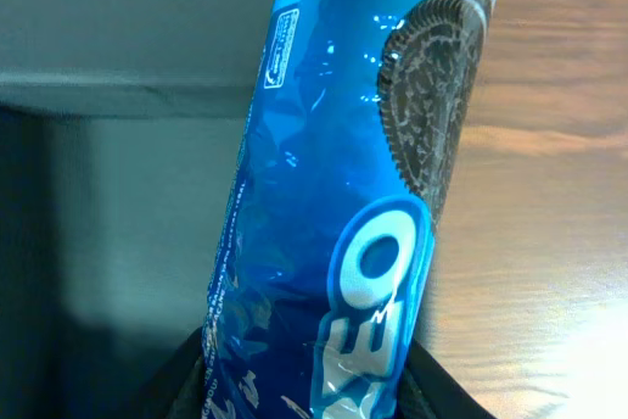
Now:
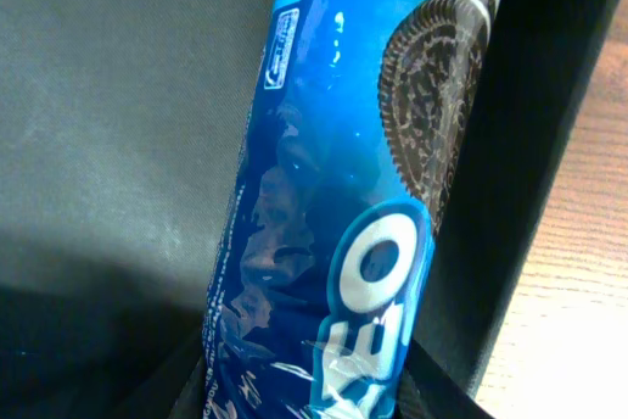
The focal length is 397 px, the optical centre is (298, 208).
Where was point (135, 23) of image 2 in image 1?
[191, 175]
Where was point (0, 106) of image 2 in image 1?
[115, 240]
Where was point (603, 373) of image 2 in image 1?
[545, 338]
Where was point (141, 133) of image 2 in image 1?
[203, 238]
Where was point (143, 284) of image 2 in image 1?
hidden
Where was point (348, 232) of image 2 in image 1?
moved
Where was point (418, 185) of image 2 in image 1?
moved
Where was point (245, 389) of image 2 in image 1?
moved
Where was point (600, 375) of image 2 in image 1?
[544, 340]
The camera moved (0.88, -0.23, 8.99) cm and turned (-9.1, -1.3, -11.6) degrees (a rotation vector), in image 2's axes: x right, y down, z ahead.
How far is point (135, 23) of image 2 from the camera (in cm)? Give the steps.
In image 1: (191, 175)
Lens distortion: small
With the camera's turn undone = (191, 175) rotated by (9.1, 1.3, 11.6) degrees = (213, 90)
Disparity in x = 213 - 135 = 78 px
Pixels from centre = 213 - 298 = -85 px
Depth = (focal length * move right - pixels from centre * move ahead) / disparity = (397 * 0.88 - (-85) * 8.99) / 78 = (349.36 - (-764.15)) / 78 = 1113.51 / 78 = 14.3 cm
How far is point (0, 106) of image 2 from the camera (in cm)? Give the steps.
In image 1: (115, 240)
Lens distortion: small
With the camera's turn undone = (115, 240) rotated by (9.1, 1.3, 11.6) degrees = (128, 141)
Disparity in x = 128 - 0 = 128 px
Pixels from centre = 128 - 298 = -170 px
Depth = (focal length * move right - pixels from centre * move ahead) / disparity = (397 * 0.88 - (-170) * 8.99) / 128 = (349.36 - (-1528.3)) / 128 = 1877.66 / 128 = 14.7 cm
